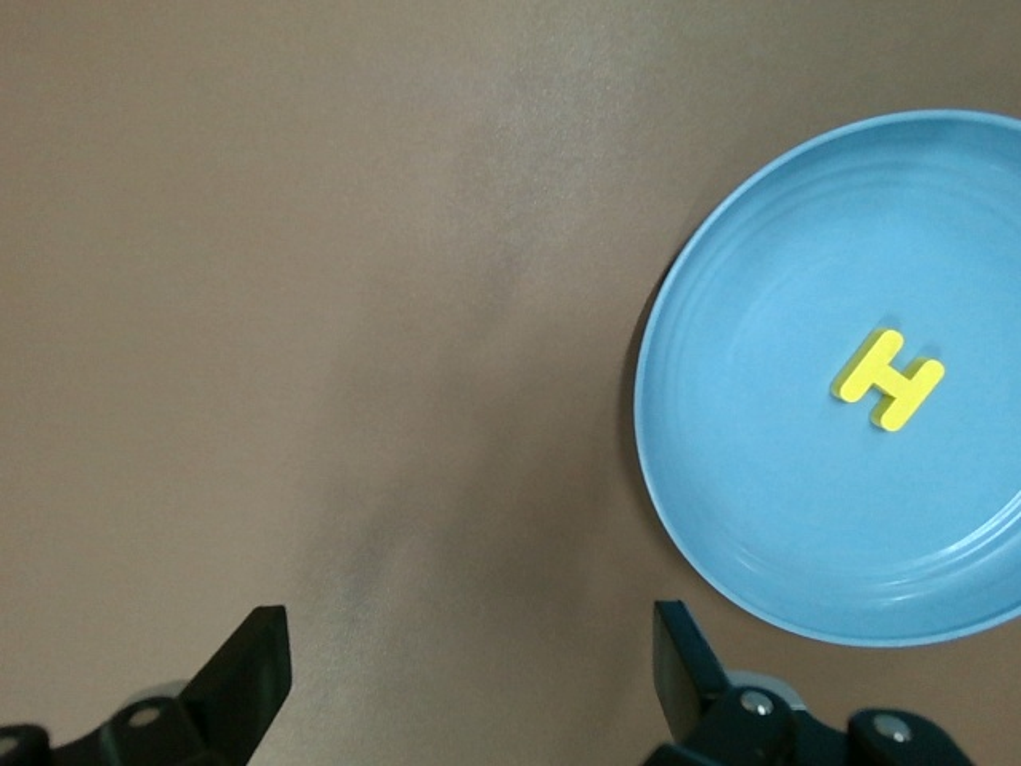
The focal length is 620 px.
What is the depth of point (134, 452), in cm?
25.9
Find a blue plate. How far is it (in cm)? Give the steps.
Position in the image: (849, 530)
Edge pixels: (827, 134), (827, 639)
Apparent span = 639 - 134 = 505 px
Physical span: about 18.8 cm
Distance = focal length * physical span / apparent span = 620 * 18.8 / 505 = 23.1 cm
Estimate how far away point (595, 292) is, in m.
0.24
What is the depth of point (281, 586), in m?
0.27
